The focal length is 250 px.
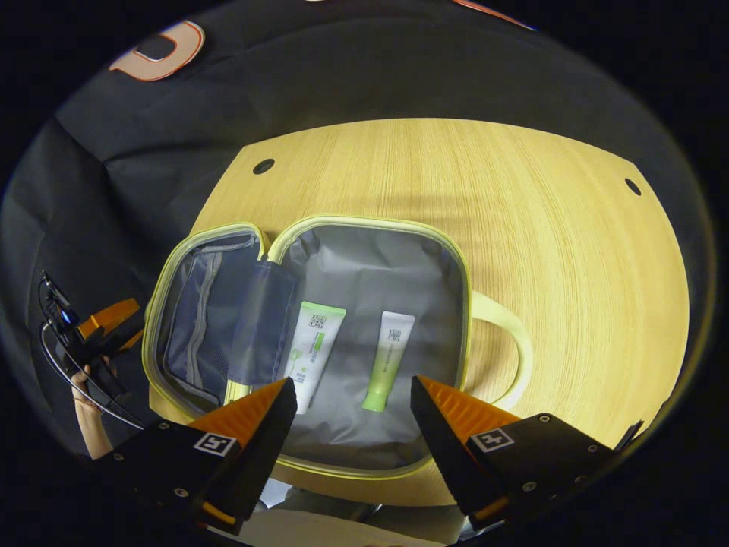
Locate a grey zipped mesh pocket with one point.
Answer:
[200,319]

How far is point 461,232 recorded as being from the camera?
335mm

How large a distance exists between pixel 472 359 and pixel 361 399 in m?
0.145

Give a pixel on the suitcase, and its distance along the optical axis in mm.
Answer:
(355, 269), 319 mm

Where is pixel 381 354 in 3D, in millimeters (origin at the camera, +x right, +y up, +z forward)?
(20, -100, 255)

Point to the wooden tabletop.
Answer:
[542, 251]

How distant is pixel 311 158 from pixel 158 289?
0.416 meters

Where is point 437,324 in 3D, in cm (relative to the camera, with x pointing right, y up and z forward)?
(7.9, -6.1, 25.2)

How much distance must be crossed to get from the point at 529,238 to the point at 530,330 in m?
0.154

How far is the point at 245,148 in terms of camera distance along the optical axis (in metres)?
0.548

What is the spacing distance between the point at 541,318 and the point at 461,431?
0.278 meters

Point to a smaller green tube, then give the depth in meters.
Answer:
(389, 357), 0.251 meters

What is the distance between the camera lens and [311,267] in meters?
0.329

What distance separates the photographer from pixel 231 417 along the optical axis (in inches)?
3.24

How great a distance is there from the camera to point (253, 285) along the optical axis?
0.862 ft

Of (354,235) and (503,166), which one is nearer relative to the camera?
(354,235)

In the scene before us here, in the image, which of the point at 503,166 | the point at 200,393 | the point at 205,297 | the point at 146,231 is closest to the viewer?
the point at 200,393

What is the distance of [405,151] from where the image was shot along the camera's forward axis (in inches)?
16.33

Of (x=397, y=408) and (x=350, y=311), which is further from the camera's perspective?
(x=350, y=311)

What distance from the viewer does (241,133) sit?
1.544 ft

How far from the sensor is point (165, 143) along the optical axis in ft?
1.328
